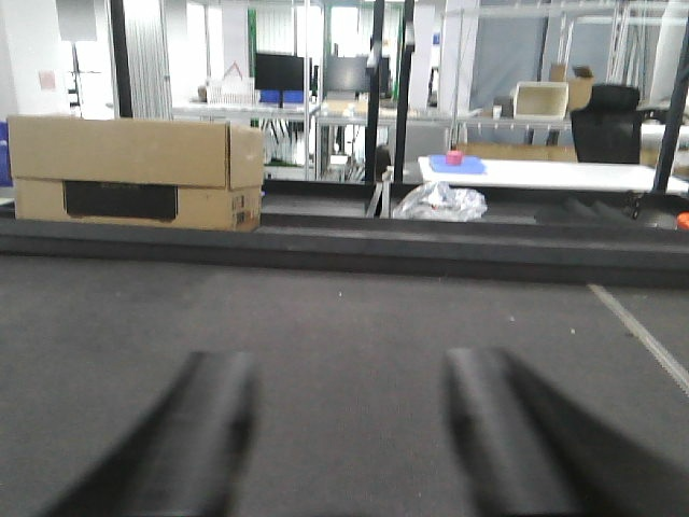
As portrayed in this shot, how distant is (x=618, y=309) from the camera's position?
3.111ft

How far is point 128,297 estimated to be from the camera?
95.0 centimetres

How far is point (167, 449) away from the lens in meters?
0.081

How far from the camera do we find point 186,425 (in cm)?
8.6

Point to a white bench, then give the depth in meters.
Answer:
[560,173], 2.346 meters

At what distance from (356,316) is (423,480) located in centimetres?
37.4

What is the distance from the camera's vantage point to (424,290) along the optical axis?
3.308ft

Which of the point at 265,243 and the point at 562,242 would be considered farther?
the point at 562,242

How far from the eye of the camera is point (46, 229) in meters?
1.111

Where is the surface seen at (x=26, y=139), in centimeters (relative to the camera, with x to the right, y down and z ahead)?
(-64.0, -20.6, 109.5)

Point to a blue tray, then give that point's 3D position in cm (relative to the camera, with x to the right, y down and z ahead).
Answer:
(470, 166), at (57.6, -33.6, 240.2)

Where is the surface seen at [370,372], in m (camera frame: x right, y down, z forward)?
(0.039, 0.182, 0.742)

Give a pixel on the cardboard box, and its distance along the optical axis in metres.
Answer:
(135, 173), 1.091 metres

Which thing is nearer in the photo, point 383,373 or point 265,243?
point 383,373

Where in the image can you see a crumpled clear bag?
[436,200]

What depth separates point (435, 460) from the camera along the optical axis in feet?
1.907

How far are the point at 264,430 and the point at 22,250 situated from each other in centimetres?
80.0

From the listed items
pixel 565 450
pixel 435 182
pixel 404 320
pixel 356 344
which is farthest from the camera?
pixel 435 182

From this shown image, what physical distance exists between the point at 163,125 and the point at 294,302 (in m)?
0.433

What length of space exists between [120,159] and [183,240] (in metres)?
0.205

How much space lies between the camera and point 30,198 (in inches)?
44.19
